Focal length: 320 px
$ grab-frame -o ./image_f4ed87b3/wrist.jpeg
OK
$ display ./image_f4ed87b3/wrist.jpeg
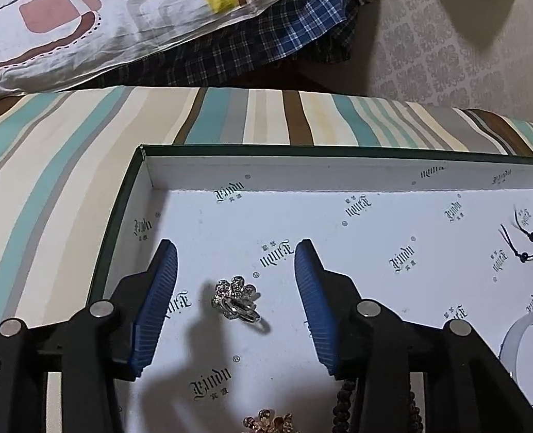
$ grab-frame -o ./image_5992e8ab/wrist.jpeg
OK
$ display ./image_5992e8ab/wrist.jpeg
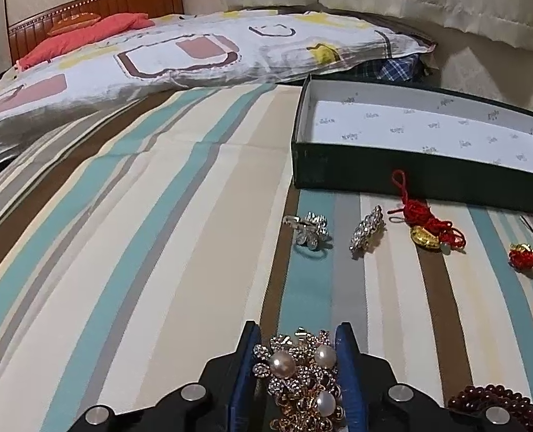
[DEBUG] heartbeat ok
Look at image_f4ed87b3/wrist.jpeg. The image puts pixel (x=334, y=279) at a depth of 9.8 cm.
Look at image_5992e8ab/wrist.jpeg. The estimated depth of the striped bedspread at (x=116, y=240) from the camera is 19.7 cm.
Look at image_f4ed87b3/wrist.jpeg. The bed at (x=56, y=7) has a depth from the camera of 33.3 cm.
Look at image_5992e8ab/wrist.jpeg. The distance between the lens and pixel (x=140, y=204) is 22.7 cm.
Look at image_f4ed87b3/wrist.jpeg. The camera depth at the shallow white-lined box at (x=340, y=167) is 17.9 cm.
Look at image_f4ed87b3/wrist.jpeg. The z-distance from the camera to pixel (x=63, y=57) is 31.2 cm.
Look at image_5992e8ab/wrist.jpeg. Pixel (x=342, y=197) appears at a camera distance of 21.8 cm.
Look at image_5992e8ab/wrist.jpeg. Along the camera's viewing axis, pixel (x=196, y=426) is 6.2 cm out.
